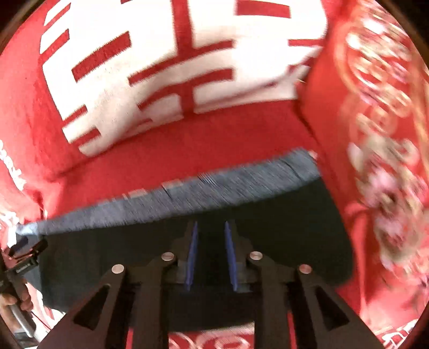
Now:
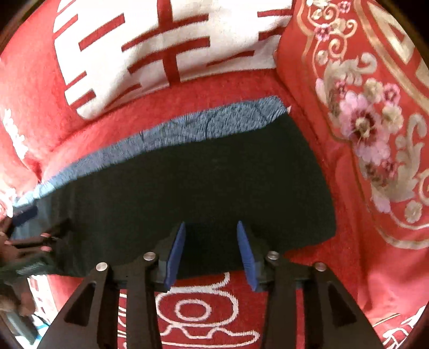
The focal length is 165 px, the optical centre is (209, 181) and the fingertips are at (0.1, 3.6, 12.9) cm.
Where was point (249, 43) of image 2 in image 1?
[275, 74]
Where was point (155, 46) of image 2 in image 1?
[171, 78]
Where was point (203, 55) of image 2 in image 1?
[225, 89]
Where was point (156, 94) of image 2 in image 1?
[169, 128]
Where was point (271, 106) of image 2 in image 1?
[303, 164]
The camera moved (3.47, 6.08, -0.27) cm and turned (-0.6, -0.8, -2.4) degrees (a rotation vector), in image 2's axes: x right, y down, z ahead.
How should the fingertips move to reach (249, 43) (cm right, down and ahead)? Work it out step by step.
Match in image 1: (275, 74)
Lens distortion: too large to triangulate
Depth ≈ 16.5 cm
Right of the camera ≈ 5.5 cm
Down from the camera ≈ -19.4 cm
Offset = (right, down, depth) - fingertips = (5.5, -19.4, 16.5) - (0.1, 3.6, 12.9) = (5.4, -23.0, 3.6) cm
Between the fingers? no
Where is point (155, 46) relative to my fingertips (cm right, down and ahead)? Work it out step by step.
Match in image 1: (171, 78)
Lens distortion: too large to triangulate
Depth ≈ 15.1 cm
Right of the camera ≈ -7.0 cm
Down from the camera ≈ -17.6 cm
Offset = (right, down, depth) - fingertips = (-7.0, -17.6, 15.1) - (0.1, 3.6, 12.9) = (-7.1, -21.2, 2.2) cm
Between the fingers? no
